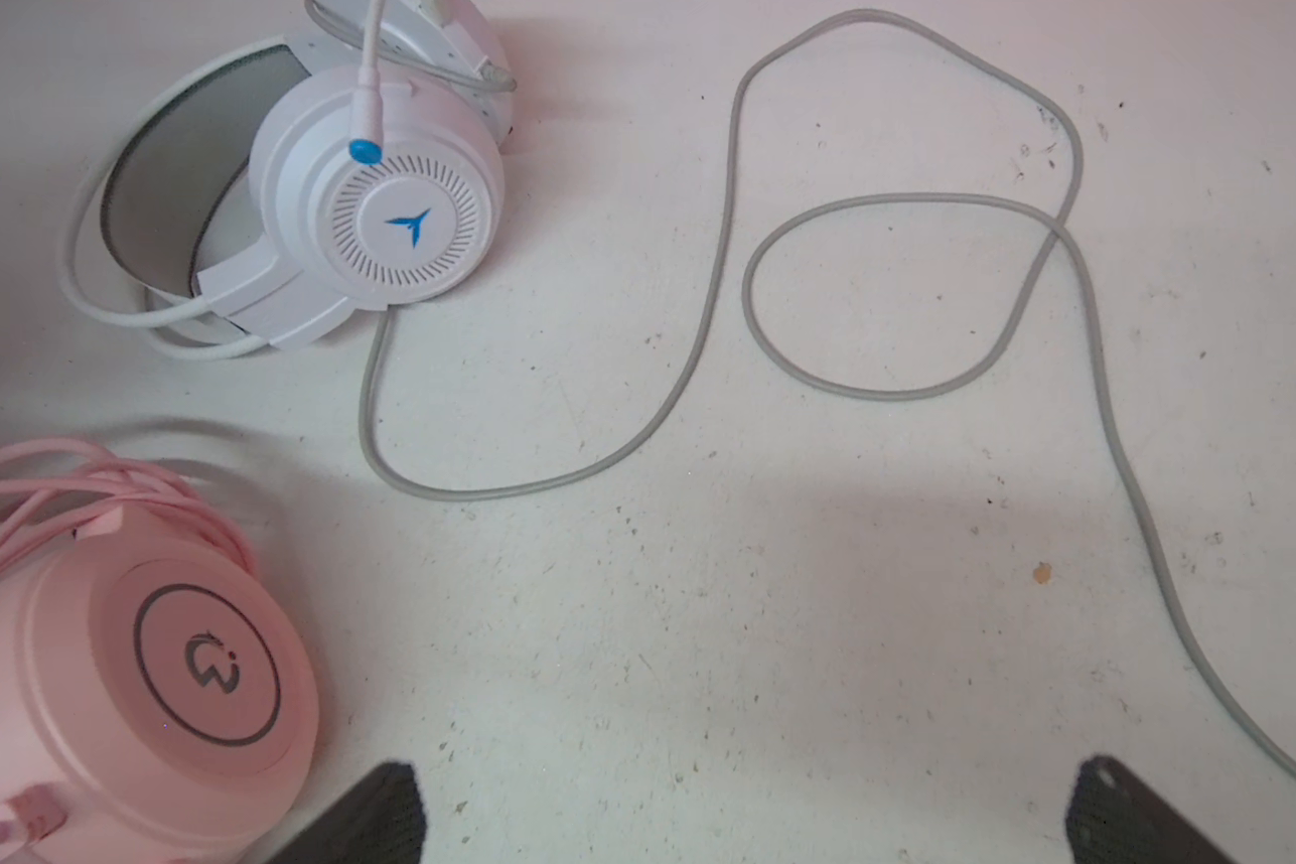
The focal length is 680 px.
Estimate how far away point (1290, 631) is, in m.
0.230
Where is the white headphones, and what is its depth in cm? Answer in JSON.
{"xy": [356, 142], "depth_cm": 24.4}
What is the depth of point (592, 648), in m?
0.251
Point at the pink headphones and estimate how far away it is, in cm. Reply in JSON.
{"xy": [89, 704], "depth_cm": 18.4}
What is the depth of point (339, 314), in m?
0.304
